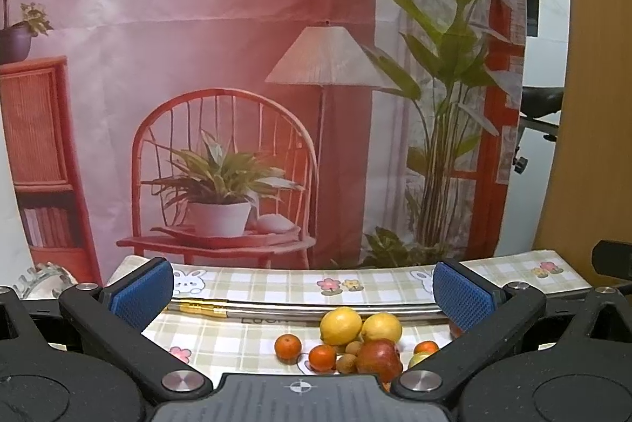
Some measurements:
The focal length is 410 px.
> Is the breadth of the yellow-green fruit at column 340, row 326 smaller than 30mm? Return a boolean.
false
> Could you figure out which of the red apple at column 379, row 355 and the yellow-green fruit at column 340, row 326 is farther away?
the yellow-green fruit
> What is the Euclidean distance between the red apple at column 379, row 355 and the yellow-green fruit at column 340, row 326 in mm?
84mm
